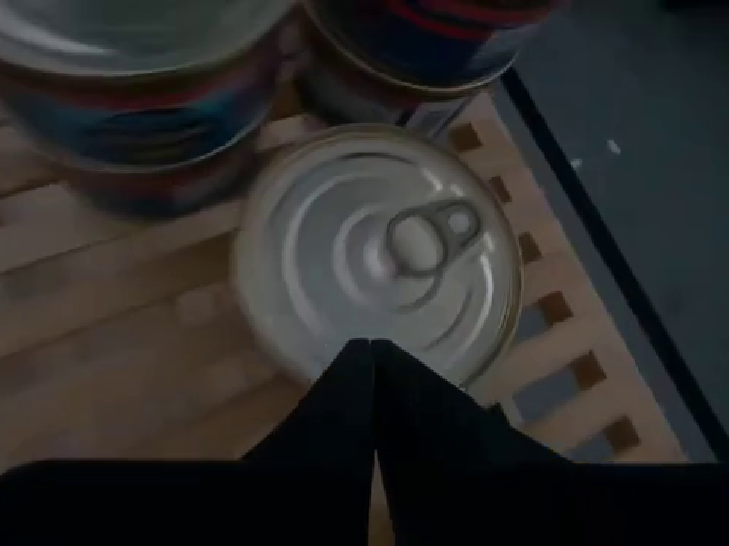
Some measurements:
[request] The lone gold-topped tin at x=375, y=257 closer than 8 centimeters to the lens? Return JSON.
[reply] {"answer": false}
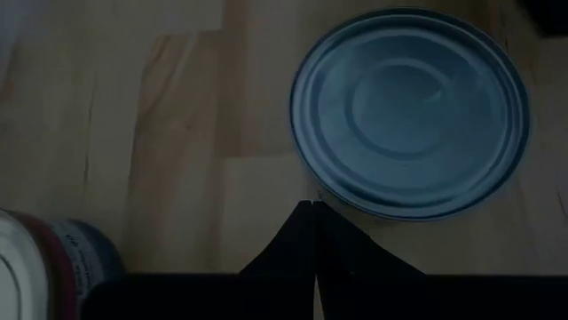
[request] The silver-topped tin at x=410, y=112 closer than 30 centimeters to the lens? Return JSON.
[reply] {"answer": true}
